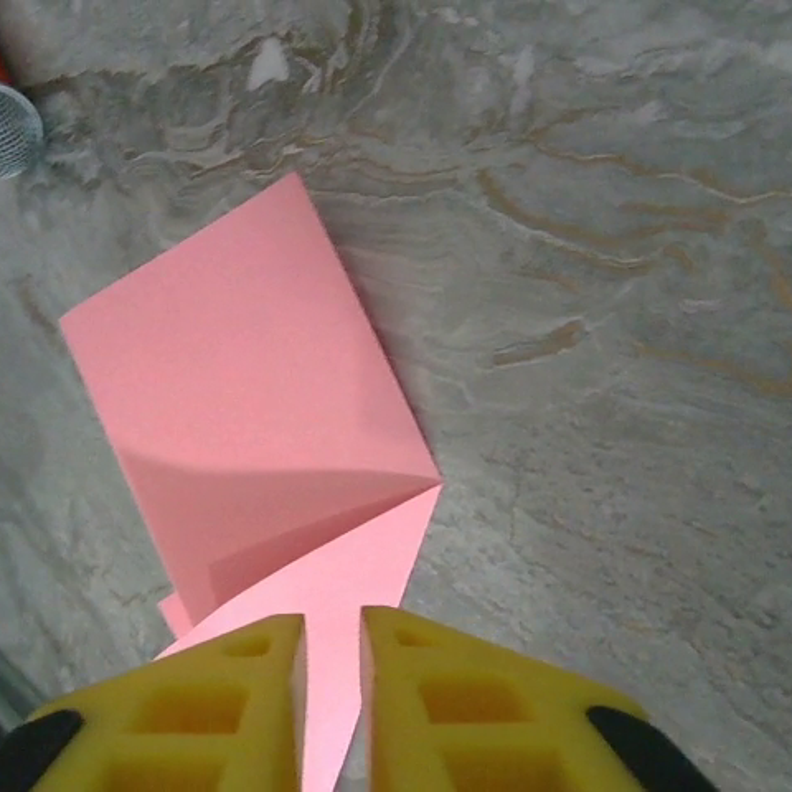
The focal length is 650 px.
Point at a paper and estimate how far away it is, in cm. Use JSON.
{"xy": [249, 403], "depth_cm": 19.3}
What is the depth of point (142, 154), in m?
0.289
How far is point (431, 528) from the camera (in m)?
0.176
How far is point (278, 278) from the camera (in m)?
0.191
